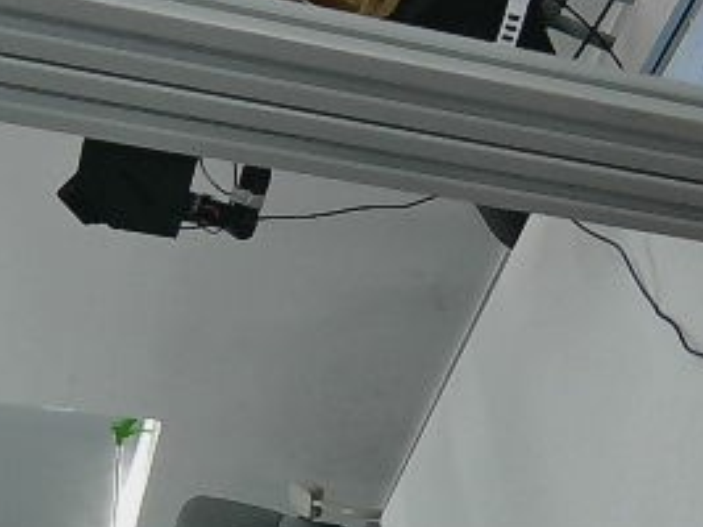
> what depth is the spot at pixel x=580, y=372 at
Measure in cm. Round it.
Around 130 centimeters.
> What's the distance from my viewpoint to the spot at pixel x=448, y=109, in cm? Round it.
About 48 centimeters.
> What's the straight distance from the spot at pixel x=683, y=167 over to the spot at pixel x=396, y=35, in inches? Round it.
I'd say 5 inches.
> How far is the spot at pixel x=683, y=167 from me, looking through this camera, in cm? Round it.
About 51 centimeters.
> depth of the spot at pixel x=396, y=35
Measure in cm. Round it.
48 centimeters or so.
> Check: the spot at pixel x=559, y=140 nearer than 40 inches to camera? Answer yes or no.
yes
